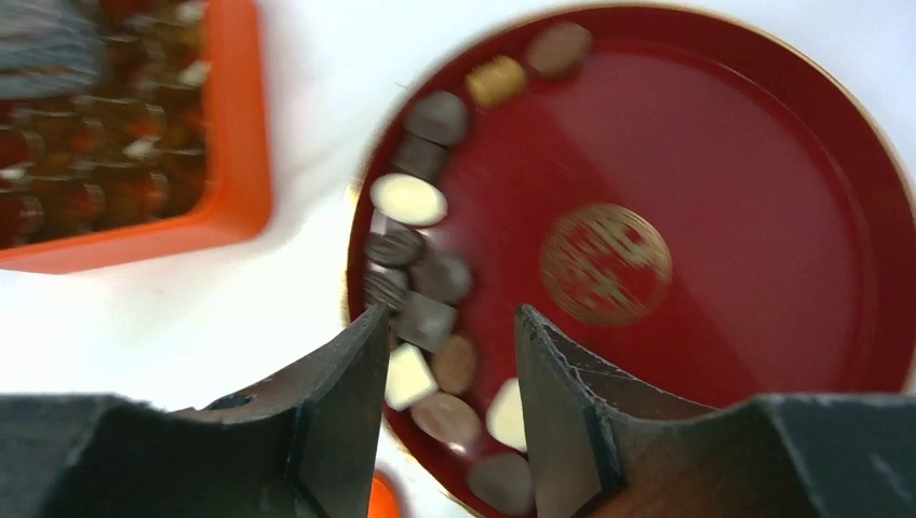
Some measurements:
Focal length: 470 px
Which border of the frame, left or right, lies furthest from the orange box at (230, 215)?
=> right
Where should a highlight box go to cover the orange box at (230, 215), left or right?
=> left
